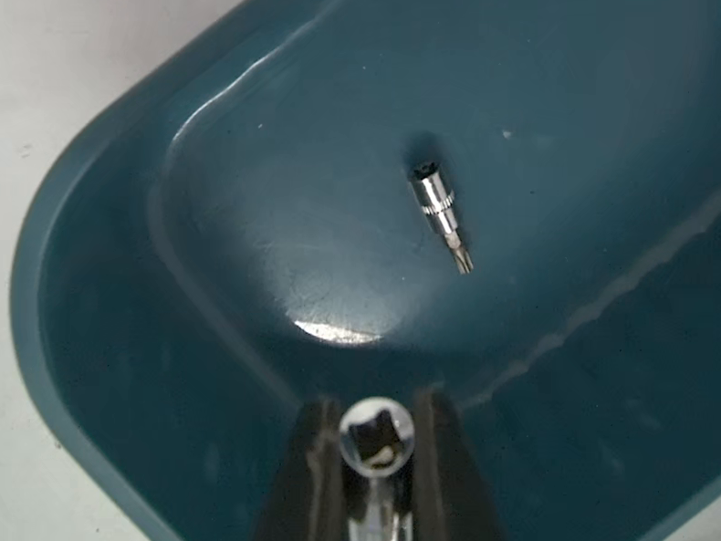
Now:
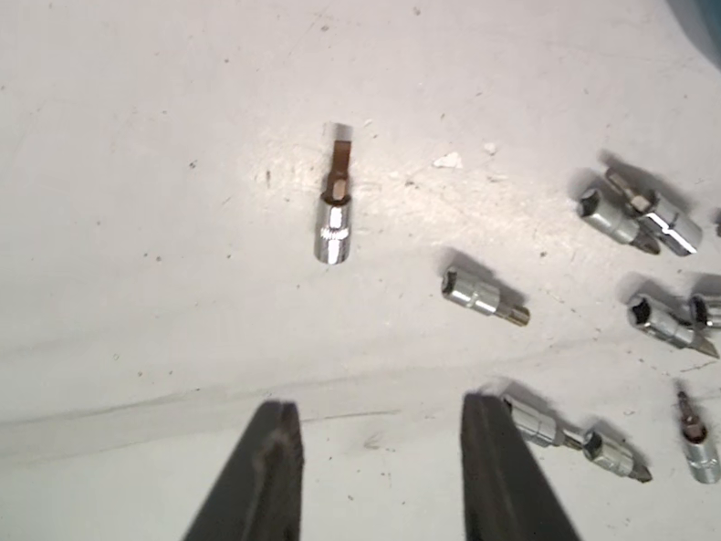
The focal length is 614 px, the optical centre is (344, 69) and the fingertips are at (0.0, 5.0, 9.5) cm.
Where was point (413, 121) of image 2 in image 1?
[68, 540]
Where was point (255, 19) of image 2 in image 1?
out of view
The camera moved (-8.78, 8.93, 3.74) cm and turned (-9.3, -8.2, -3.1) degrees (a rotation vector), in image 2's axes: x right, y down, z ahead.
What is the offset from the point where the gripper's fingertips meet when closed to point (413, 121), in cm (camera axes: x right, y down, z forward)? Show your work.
Same point in image 1: (68, 540)
Lens distortion: small, but non-square pixels can throw off triangulation
Estimated depth ≈ 19.5 cm
Right of the camera = (x - centre x) * depth / focal length = (413 - 344) * 19.5 / 614 = 2.2 cm
Down from the camera = (y - centre y) * depth / focal length = (121 - 69) * 19.5 / 614 = 1.7 cm
From the fingertips = (right, down, depth) - fingertips = (2.2, 1.7, 19.5) - (0.0, 5.0, 9.5) = (2.2, -3.3, 10.0) cm
Between the fingers? no
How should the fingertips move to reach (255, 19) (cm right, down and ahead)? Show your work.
Same point in image 1: out of view, so can't triangulate
Estimated depth ≈ 18.3 cm
Right of the camera = (x - centre x) * depth / focal length = (255 - 344) * 18.3 / 614 = -2.7 cm
Down from the camera = (y - centre y) * depth / focal length = (19 - 69) * 18.3 / 614 = -1.5 cm
From the fingertips = (right, down, depth) - fingertips = (-2.7, -1.5, 18.3) - (0.0, 5.0, 9.5) = (-2.7, -6.5, 8.8) cm
Between the fingers? no
